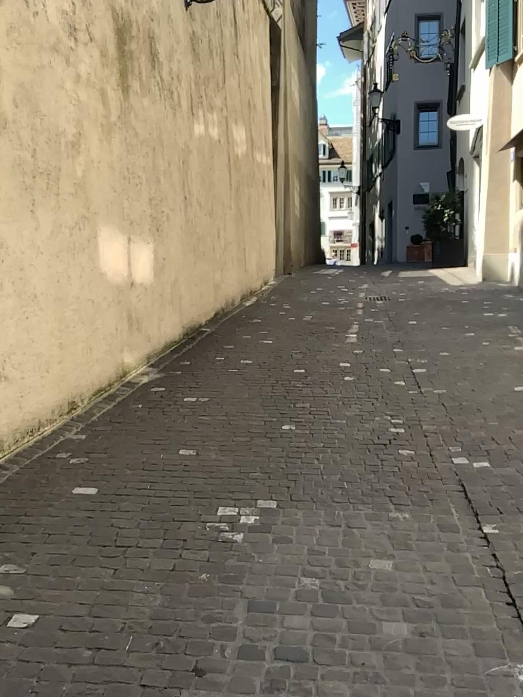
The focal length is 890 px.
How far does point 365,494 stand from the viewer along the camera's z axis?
443cm

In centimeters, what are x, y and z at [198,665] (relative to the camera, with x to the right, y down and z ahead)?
(-20, 99, 278)

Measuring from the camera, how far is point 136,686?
2642 millimetres

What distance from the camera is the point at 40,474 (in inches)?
184

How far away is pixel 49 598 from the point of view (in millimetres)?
3186

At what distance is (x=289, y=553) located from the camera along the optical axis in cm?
369

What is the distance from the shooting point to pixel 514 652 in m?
2.89

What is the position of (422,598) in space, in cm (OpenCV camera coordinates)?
(60, 93, 327)

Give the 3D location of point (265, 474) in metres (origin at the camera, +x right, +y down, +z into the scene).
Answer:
(0.02, 0.67, 4.76)

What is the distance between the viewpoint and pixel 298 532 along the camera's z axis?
12.9ft

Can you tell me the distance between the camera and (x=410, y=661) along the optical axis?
9.27 feet

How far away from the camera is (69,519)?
4.00m
